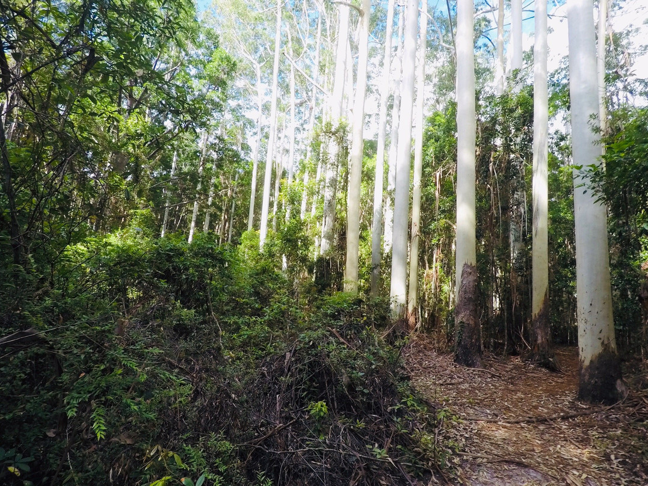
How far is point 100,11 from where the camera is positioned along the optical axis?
2798mm

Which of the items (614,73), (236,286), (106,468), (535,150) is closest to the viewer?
(106,468)

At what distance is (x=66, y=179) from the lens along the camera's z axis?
3004 mm

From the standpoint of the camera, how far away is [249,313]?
6.36 metres

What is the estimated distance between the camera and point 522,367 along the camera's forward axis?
7.81 meters

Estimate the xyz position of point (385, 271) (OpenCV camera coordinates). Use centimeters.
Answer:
(225, 104, 1375)

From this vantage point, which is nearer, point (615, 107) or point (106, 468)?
point (106, 468)

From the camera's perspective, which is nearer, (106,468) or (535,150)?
(106,468)

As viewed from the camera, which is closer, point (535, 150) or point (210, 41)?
point (535, 150)

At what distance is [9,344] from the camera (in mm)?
2089

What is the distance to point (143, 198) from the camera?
7108mm

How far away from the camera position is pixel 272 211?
2408cm

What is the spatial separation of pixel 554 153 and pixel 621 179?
39.3 feet

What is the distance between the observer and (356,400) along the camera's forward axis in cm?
371

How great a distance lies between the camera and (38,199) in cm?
275

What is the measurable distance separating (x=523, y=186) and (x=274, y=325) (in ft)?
24.7

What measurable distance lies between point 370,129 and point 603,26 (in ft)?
48.0

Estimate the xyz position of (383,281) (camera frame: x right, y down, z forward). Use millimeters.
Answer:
(2115, 1379, 13459)

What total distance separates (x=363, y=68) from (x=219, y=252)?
7473mm

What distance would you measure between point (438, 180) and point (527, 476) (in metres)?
9.17

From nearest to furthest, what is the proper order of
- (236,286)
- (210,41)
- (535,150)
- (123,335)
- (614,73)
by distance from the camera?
(123,335) < (236,286) < (535,150) < (614,73) < (210,41)

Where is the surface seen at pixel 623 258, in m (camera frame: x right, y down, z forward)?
(5.86, 0.30, 7.41)

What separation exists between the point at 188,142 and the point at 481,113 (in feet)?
31.6
